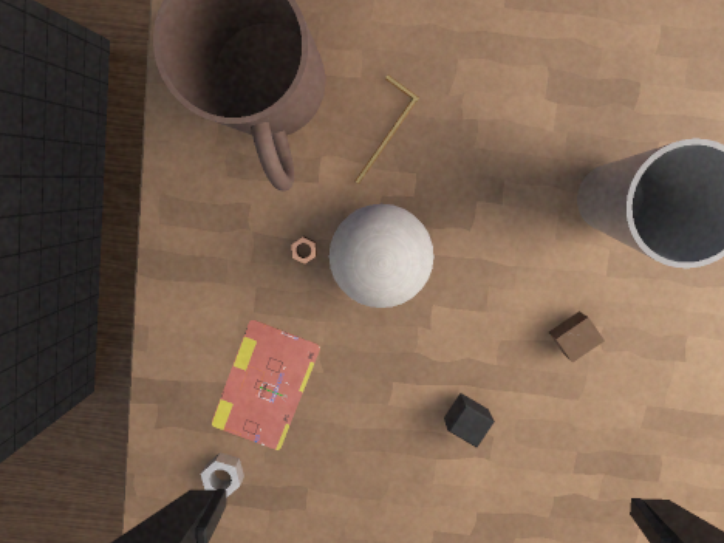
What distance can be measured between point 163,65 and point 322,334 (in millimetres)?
207

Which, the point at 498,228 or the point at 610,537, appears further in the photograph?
the point at 610,537

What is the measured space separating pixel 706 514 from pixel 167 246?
44.1cm

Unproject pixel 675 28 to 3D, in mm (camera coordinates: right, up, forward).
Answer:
(207, 160, 378)

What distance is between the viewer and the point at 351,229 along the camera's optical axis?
349 millimetres

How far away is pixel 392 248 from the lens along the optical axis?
0.339m

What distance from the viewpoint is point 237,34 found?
38.0 centimetres

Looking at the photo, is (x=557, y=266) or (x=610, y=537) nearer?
(x=557, y=266)

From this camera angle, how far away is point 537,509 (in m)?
0.434

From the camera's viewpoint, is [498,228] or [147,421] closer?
[498,228]

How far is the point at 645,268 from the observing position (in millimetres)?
403

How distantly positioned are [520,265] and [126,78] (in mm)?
916

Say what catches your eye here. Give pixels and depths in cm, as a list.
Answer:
- hex key (393,129): 38.9 cm
- card (265,384): 42.1 cm
- nut (300,257): 39.9 cm
- ball (381,256): 33.9 cm
- block (467,420): 39.8 cm
- cup (673,201): 35.8 cm

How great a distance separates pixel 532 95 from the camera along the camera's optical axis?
38.6cm

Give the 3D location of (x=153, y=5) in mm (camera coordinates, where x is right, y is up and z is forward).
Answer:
(-137, 175, 382)

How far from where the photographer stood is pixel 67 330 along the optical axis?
101.8cm

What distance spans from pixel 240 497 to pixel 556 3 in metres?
0.412

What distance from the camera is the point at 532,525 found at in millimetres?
436
